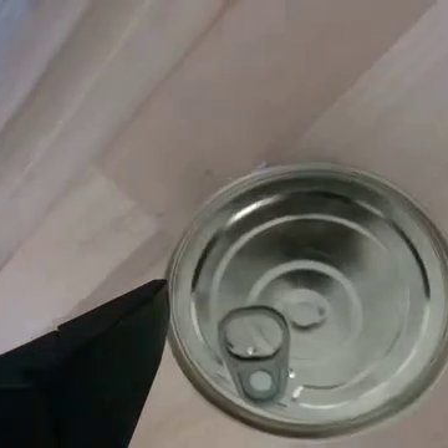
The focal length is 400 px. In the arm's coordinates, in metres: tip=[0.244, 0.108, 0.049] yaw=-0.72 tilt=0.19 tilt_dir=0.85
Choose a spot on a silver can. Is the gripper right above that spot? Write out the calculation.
Silver can: pixel (315, 299)
Going straight down, the gripper lands at: (305, 270)
Offset right in the picture ≈ 0.004 m
Offset up in the picture ≈ -0.010 m
Picture right, in the arm's axes = (cos(yaw), sin(yaw)) = (cos(-0.72), sin(-0.72)) = (0.752, -0.659)
Picture up, in the arm's axes = (-sin(yaw), cos(yaw)) = (0.659, 0.752)
Move = offset right · picture right + offset up · picture up = 0.004 · (0.752, -0.659) + (-0.010) · (0.659, 0.752) = (-0.004, -0.010) m
Target = tip + move = (0.244, 0.108) + (-0.004, -0.010) = (0.240, 0.098) m
Length of the move = √((-0.004)² + (-0.010)²) = 0.011 m
Lined up (within 0.02 m)? 0.011 < 0.02, so yes
